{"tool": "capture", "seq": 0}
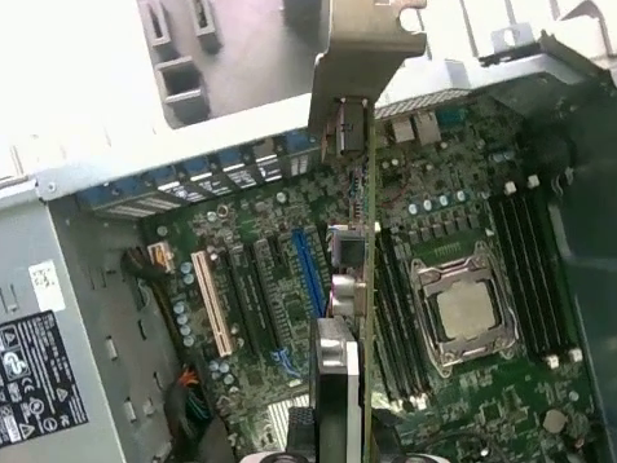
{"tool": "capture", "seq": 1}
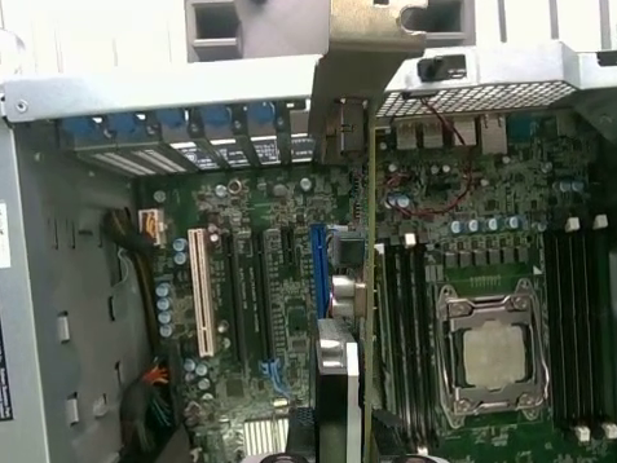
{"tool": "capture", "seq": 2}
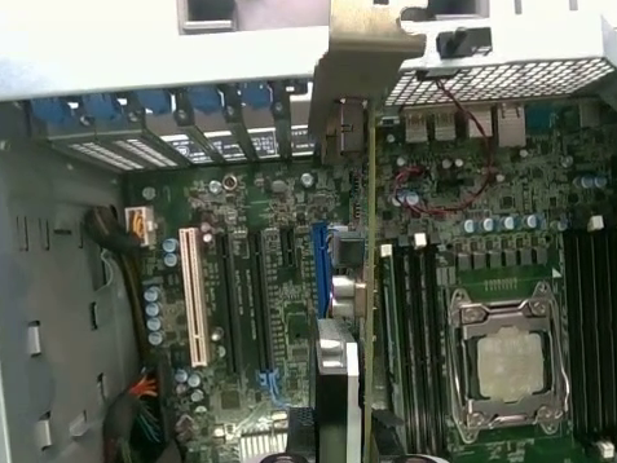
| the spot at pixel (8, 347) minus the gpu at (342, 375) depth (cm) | 6 |
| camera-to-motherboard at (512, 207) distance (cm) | 33 |
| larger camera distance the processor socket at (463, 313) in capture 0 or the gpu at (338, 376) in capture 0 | processor socket |
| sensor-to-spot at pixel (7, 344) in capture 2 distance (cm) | 19 |
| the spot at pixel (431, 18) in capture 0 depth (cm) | 45 |
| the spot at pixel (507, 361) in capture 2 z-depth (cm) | 32 |
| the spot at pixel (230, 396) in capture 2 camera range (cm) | 32 |
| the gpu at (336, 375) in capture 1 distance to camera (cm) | 13 |
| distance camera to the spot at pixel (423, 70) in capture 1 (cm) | 21 |
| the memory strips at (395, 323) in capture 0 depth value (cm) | 42 |
